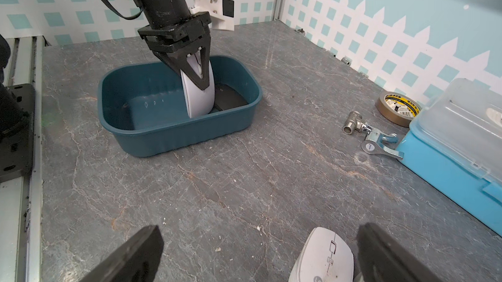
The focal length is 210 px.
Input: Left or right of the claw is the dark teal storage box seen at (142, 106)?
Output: Left
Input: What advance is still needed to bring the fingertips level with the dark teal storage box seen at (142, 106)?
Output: 11.9 inches
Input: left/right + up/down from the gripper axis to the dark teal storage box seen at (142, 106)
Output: 8.8 inches left, 2.5 inches down
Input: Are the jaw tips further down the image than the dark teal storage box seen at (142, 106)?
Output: Yes
